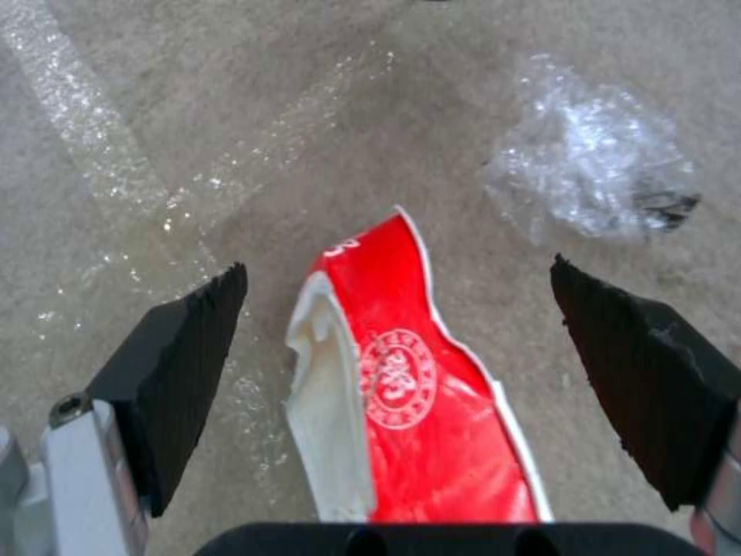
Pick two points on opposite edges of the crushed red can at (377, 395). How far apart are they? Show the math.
Real span ≈ 10.6 cm
Endpoints: (290, 425), (481, 361)
Span in pixels = √((481 − 290)² + (425 − 361)²) = 201 px
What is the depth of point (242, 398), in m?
0.22
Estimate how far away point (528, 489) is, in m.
0.17
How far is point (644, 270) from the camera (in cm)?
26.0
